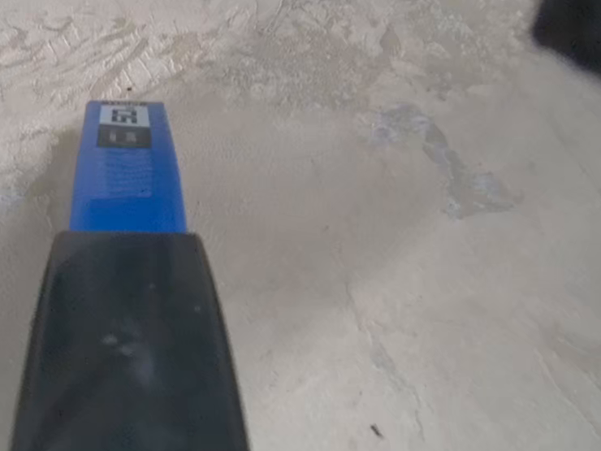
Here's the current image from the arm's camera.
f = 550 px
Checking: how far is the spot at (x=265, y=313) from my camera right now? 174mm
Which is nearest the camera out of the spot at (x=440, y=96) and the spot at (x=330, y=204)? the spot at (x=330, y=204)
Estimate the true distance between the spot at (x=244, y=147) and the spot at (x=440, y=96). 94mm
What depth does the camera see the spot at (x=489, y=112) at? 267mm
Say whether the spot at (x=244, y=147) is located less than 120mm from the camera that shot this. nope
